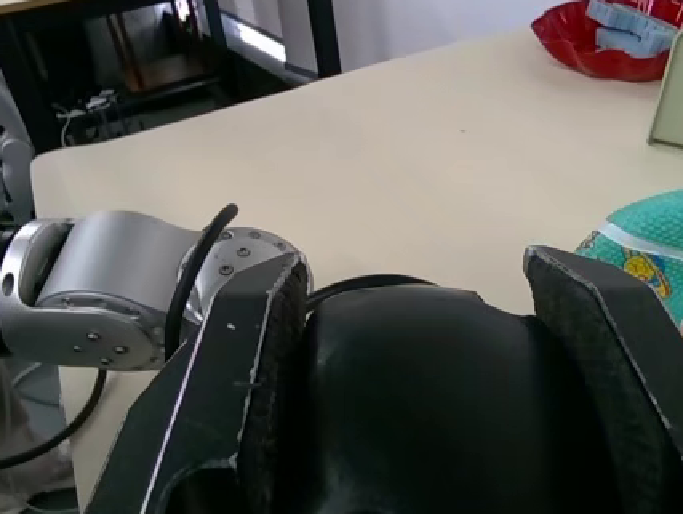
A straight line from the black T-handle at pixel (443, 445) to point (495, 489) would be 0.7 cm long.
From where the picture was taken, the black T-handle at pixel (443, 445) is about 6.6 cm away.
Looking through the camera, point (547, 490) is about 6.5 cm away.
